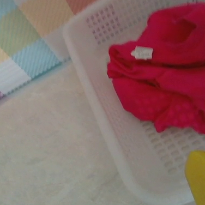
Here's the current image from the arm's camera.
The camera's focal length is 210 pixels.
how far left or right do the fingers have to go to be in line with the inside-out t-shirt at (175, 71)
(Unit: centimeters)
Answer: right by 12.7 centimeters
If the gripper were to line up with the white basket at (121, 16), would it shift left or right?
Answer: right
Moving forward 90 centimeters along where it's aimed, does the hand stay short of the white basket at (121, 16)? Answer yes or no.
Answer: no
